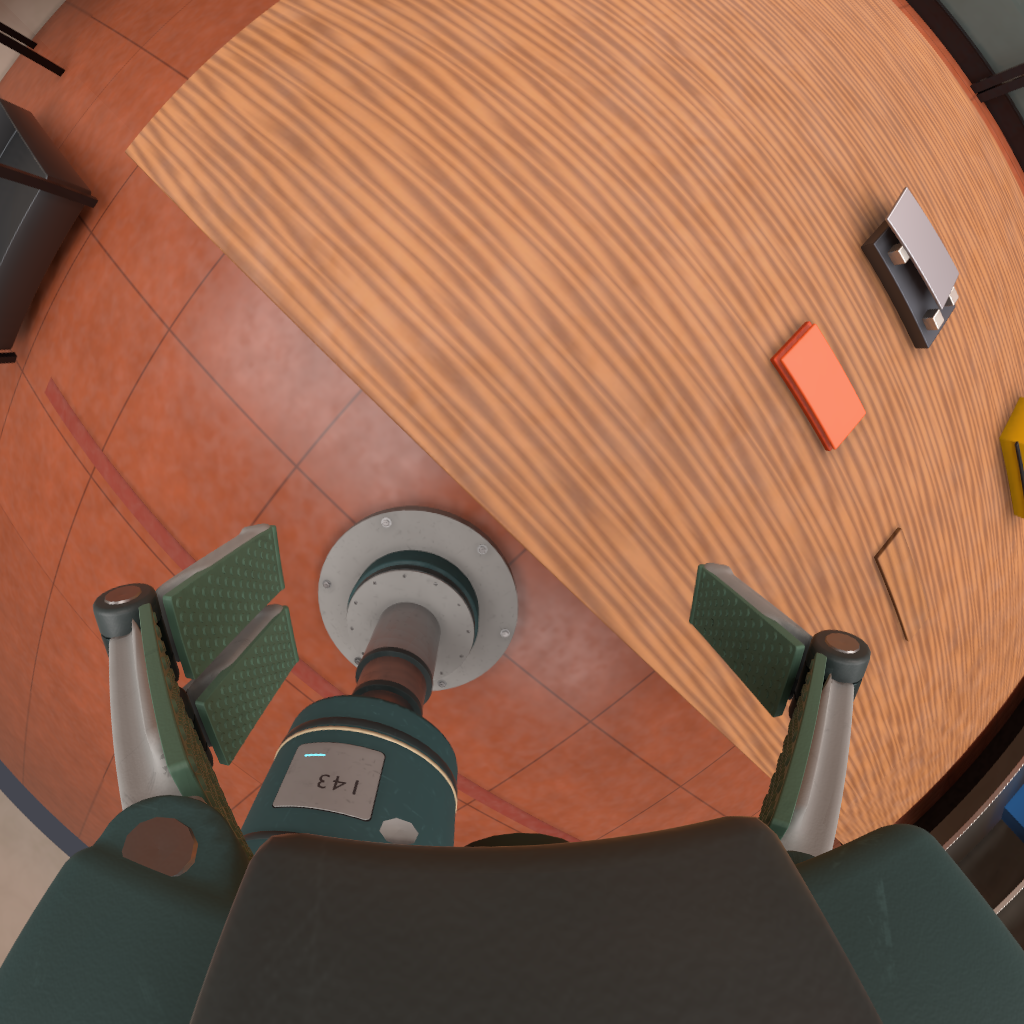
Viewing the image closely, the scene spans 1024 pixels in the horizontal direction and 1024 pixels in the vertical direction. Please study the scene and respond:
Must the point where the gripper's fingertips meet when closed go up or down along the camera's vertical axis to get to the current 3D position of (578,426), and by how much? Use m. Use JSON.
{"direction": "up", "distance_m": 0.101}

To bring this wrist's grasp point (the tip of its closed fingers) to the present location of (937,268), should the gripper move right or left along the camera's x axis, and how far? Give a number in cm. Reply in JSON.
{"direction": "right", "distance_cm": 44.4}

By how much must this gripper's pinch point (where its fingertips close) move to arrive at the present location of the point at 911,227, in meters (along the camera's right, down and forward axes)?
(0.402, -0.314, 0.095)

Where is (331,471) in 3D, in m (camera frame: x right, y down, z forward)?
(-0.475, -0.107, 1.146)

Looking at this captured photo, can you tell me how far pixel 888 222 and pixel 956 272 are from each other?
0.12 metres

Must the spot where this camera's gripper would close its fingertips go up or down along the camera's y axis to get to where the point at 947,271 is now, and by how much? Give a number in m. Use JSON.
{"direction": "up", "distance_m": 0.286}

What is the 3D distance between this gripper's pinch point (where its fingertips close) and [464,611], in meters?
0.95

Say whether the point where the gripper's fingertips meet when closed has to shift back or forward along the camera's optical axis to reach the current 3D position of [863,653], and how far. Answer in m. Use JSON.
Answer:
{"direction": "back", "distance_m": 0.074}

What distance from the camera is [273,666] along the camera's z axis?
150 millimetres

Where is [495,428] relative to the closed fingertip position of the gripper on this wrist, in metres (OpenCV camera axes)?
(-0.005, -0.098, 0.179)

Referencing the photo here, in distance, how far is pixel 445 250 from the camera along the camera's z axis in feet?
1.02

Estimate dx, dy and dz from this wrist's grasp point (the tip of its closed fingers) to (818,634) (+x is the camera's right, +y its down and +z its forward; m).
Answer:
(0.099, 0.003, -0.060)

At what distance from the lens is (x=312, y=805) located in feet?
1.35

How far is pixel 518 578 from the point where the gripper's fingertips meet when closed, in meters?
1.09

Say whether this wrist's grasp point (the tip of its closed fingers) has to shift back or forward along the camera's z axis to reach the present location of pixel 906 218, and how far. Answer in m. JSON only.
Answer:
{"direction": "forward", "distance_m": 0.093}

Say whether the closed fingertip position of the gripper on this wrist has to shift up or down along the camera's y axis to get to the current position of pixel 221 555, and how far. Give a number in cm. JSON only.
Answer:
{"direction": "up", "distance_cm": 2.0}

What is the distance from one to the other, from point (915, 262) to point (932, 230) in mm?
63

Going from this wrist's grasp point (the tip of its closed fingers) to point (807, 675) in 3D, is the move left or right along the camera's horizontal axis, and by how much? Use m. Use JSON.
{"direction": "right", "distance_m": 0.087}

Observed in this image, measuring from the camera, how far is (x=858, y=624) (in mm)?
428

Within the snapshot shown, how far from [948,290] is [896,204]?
0.357ft
